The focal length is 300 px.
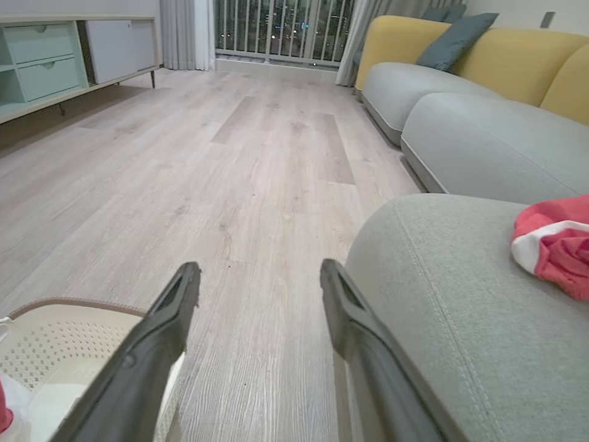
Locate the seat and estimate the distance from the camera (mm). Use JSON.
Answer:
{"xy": [448, 307], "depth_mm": 329}

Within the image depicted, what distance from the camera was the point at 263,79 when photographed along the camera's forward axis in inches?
140.90

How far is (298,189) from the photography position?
1.285 meters

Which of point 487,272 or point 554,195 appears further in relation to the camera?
point 554,195

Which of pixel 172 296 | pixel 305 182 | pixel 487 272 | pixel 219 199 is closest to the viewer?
pixel 172 296

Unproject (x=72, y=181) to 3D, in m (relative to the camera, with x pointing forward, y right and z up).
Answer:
(1.095, -0.861, 0.154)

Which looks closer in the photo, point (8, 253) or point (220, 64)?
point (8, 253)

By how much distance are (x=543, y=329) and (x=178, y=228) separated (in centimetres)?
88.6

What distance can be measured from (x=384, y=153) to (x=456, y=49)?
3.907ft

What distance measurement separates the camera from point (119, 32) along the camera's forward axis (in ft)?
5.947

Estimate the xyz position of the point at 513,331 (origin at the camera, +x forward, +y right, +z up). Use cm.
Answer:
(28.9, 19.2, -9.7)

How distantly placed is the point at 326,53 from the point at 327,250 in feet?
12.395

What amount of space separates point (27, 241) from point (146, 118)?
4.277ft

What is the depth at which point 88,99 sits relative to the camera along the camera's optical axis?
6.811 feet

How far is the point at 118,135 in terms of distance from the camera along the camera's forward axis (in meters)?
1.564

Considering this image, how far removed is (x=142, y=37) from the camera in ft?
6.925

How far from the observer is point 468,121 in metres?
1.159

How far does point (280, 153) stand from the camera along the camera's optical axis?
1614 millimetres
